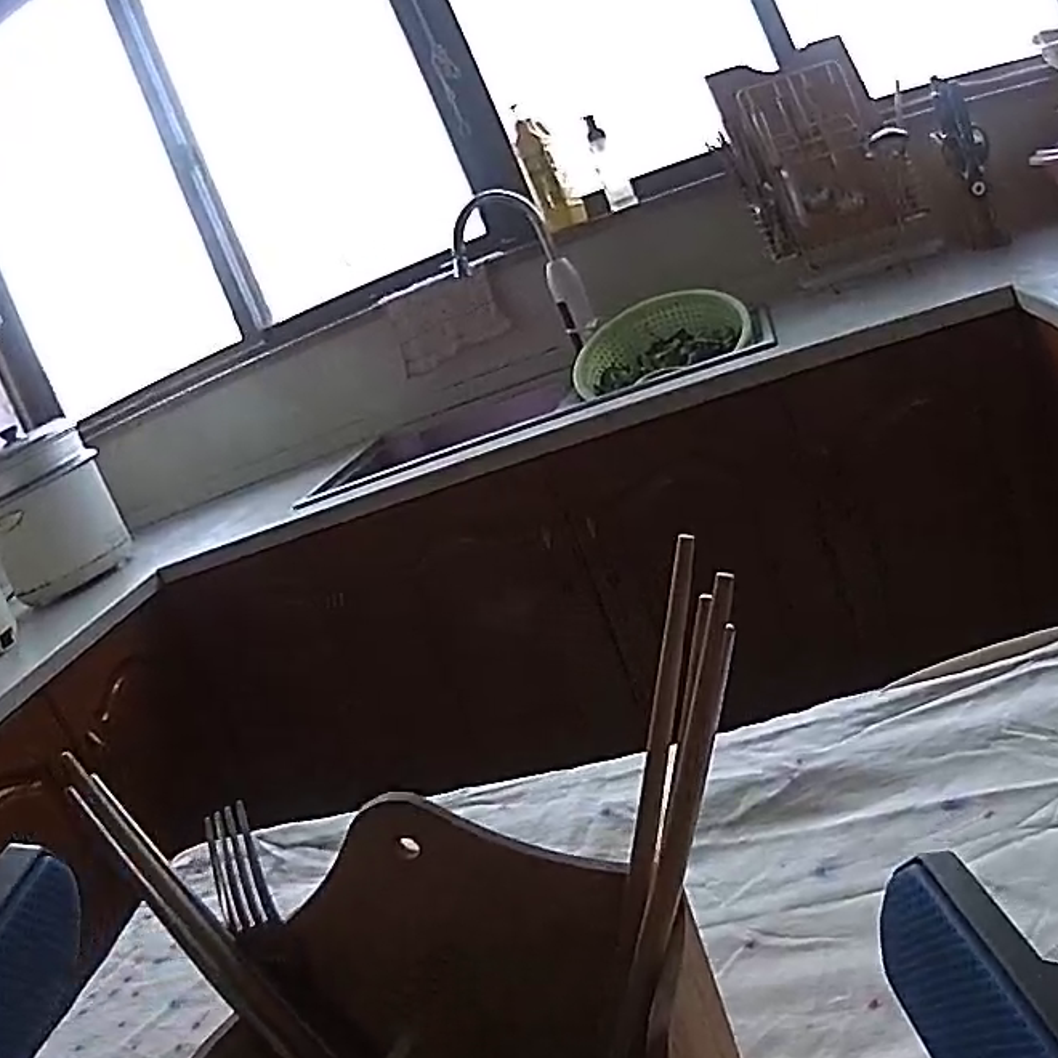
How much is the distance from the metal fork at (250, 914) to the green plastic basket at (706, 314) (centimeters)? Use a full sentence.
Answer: The green plastic basket at (706, 314) lies at a distance from the metal fork at (250, 914) of about 144.5 cm.
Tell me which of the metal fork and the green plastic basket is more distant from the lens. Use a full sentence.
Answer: Between the green plastic basket and the metal fork, the one that lies farther from the camera is the green plastic basket.
